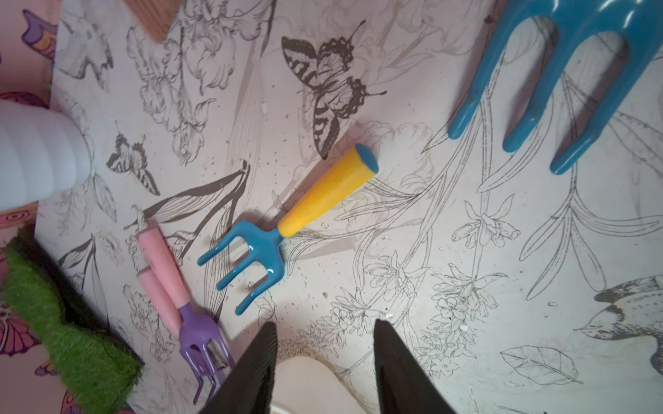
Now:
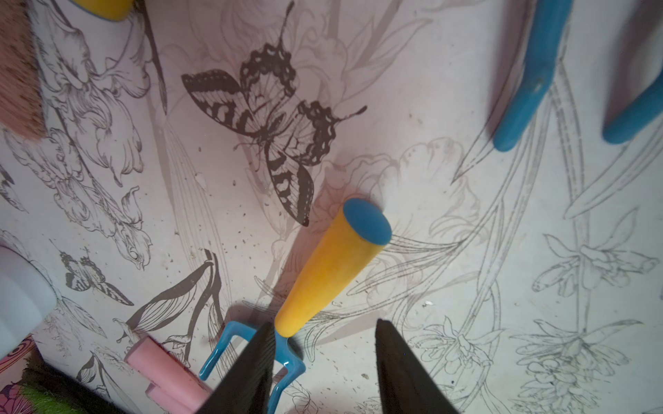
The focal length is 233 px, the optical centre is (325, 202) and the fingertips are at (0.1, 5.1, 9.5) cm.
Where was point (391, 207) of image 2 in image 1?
[382, 159]
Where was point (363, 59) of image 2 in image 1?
[392, 64]
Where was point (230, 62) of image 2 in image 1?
[316, 39]
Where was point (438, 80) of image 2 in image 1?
[428, 89]
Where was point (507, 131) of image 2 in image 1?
[455, 126]
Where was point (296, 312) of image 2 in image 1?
[299, 212]
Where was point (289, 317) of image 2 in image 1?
[292, 217]
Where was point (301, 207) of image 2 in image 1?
[325, 145]
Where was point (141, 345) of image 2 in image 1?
[151, 230]
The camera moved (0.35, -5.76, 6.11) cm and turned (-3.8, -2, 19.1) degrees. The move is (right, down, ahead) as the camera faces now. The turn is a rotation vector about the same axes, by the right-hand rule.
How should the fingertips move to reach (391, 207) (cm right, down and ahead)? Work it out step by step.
In image 1: (382, 159)
Lens distortion: small
Without the rotation = (382, 159) rotated by (3.8, 2, -19.1) degrees = (371, 124)
Disparity in y = 124 - 207 = -83 px
Pixels from centre = 124 - 202 = -78 px
Depth = (focal length * move down - pixels from centre * move ahead) / disparity = (233 * (-5.76) - (-78) * 6.11) / (-83) = (-1342.08 - (-476.58)) / (-83) = -865.5 / (-83) = 10.4 cm
Right of the camera = (x - centre x) * depth / focal length = (391 - 325) * 10.4 / 233 = 2.9 cm
Down from the camera = (y - centre y) * depth / focal length = (207 - 202) * 10.4 / 233 = 0.2 cm
Offset = (right, down, depth) - fingertips = (2.9, 0.2, 10.4) - (0.1, 5.1, 9.5) = (2.8, -4.9, 0.9) cm
Is that point where the fingertips would close? no
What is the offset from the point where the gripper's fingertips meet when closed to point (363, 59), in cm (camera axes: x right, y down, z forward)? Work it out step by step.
In image 1: (392, 64)
Lens distortion: small, but non-square pixels can throw off triangulation
Depth by eye: about 9.0 cm
Right of the camera: about 1.5 cm
Down from the camera: about -5.2 cm
Offset = (right, down, depth) - fingertips = (1.5, -5.2, 9.0) - (0.1, 5.1, 9.5) = (1.4, -10.3, -0.5) cm
Is that point where the fingertips would close? no
